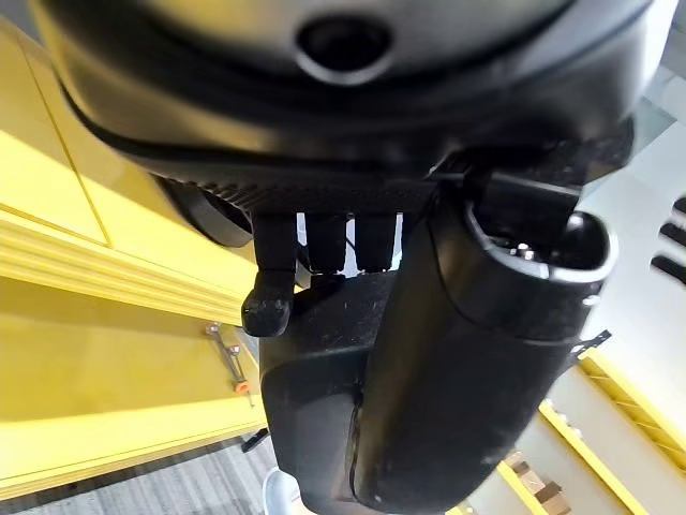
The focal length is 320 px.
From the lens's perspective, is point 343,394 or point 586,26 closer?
point 586,26

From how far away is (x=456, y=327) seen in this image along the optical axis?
0.061 metres

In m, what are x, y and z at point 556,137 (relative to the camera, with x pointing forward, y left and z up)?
(0.050, -0.031, 0.021)

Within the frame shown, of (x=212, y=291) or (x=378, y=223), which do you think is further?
(x=212, y=291)

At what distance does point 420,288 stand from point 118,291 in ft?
1.090

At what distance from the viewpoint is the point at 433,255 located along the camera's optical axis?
61 mm

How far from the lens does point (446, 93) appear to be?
44mm

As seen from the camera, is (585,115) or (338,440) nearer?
(585,115)

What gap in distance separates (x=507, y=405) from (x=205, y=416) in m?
0.870

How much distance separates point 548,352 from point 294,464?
108 mm

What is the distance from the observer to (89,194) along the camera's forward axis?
301 millimetres

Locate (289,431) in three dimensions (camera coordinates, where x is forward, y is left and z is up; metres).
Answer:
(0.117, 0.025, -0.058)

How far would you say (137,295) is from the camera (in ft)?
1.039

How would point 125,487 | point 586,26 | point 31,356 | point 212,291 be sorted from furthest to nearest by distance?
point 125,487 → point 31,356 → point 212,291 → point 586,26

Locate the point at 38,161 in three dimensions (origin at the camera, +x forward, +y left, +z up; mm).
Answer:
(271, 273, 95)

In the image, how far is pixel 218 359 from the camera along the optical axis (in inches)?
38.15

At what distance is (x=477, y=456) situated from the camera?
7.7cm

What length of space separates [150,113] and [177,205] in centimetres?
47.0

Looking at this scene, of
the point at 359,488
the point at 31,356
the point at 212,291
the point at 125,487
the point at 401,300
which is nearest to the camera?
the point at 401,300

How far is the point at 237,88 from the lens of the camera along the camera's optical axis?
44 millimetres

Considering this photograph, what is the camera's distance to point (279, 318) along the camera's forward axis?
0.118 metres

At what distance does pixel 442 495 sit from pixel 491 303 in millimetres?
64

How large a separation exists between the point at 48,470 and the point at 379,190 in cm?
66.3
